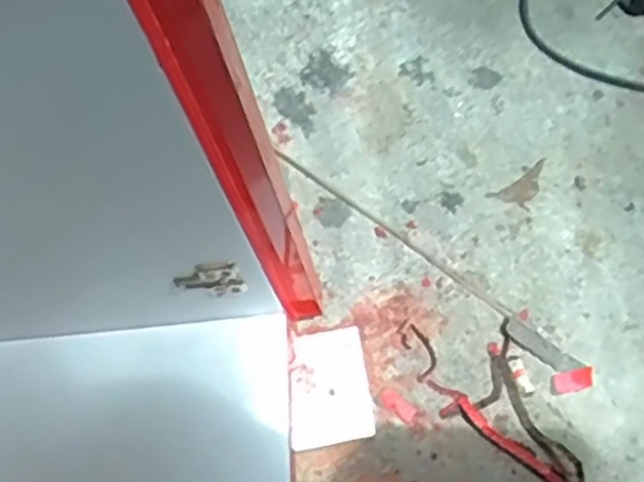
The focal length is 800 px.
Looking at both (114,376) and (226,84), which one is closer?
(226,84)

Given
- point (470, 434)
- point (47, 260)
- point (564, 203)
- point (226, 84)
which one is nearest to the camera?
point (226, 84)

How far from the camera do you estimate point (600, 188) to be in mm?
777

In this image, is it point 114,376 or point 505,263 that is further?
point 505,263

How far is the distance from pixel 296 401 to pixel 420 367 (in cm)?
11.6

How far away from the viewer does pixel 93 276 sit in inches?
24.43

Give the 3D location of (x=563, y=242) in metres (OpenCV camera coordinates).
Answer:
(0.231, 0.001, 0.753)

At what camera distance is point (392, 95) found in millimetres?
849

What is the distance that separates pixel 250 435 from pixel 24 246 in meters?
0.218

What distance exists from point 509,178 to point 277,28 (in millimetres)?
309

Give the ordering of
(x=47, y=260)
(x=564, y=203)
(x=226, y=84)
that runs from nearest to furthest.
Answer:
(x=226, y=84) → (x=47, y=260) → (x=564, y=203)

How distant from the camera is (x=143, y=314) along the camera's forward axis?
63.7cm

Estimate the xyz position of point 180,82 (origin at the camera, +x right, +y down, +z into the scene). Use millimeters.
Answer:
(-67, -76, 397)

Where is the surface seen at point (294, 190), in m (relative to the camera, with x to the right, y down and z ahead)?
(-0.027, -0.051, 0.815)

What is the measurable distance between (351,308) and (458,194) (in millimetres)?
159

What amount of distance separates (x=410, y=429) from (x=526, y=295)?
16.5 centimetres

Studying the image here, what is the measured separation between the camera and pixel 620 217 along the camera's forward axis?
75.4cm

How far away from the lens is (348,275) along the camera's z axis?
772 millimetres

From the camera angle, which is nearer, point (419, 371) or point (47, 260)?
point (47, 260)

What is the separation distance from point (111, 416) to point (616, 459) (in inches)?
16.49

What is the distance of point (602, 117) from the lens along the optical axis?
0.802m

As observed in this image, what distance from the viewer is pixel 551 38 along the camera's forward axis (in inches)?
32.98

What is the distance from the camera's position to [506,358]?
715mm
